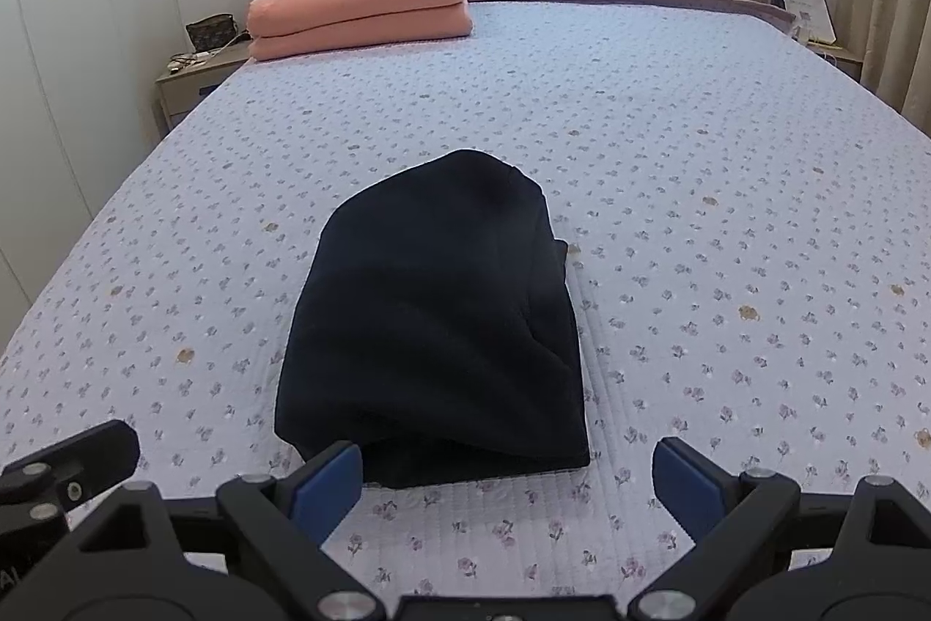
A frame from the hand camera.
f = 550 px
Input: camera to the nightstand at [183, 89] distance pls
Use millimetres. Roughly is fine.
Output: About 1707 millimetres.
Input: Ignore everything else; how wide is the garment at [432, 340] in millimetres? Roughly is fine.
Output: About 239 millimetres.
